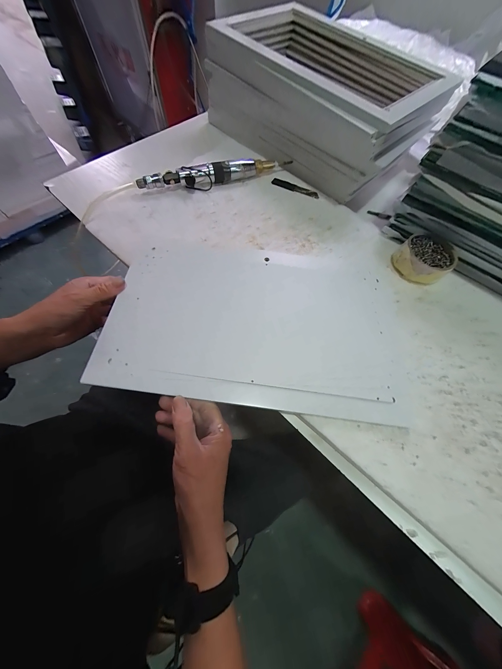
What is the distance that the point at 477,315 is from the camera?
0.37m

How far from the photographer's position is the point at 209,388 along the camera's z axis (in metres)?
0.28

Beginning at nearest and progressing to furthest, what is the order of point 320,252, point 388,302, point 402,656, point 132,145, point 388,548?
1. point 388,302
2. point 320,252
3. point 132,145
4. point 402,656
5. point 388,548

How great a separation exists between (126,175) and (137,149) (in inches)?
4.15

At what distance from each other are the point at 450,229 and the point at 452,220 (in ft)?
0.05

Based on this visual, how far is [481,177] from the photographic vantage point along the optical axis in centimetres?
31.8

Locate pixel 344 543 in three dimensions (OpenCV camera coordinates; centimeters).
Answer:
(42.1, 94.2, 100.2)

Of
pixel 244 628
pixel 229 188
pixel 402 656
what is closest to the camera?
pixel 229 188

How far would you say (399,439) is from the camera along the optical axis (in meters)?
0.29

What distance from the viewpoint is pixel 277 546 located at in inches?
40.70

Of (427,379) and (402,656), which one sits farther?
(402,656)

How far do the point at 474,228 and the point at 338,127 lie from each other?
287mm

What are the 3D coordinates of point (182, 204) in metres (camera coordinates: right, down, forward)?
(-0.134, -0.254, 0.434)

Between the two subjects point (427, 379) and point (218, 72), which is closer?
point (427, 379)

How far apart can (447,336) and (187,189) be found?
540mm

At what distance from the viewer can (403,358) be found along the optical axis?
0.33 metres

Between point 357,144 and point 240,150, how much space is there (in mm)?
269

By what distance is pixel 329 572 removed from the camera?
93.4 centimetres

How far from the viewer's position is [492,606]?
0.24m

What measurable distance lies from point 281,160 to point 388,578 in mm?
1556

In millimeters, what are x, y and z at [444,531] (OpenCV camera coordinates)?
(223, 227, 256)

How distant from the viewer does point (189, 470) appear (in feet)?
0.76

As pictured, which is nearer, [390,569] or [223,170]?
[223,170]
